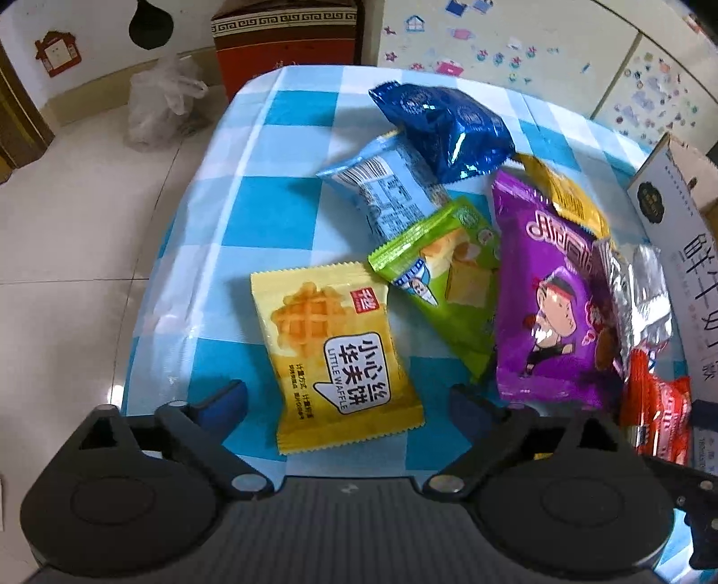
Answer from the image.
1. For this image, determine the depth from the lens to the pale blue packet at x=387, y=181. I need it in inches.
7
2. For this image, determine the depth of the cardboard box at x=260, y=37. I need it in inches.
14
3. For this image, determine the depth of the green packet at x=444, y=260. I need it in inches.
6
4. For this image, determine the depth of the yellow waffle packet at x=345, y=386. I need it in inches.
6
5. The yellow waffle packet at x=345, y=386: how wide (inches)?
2
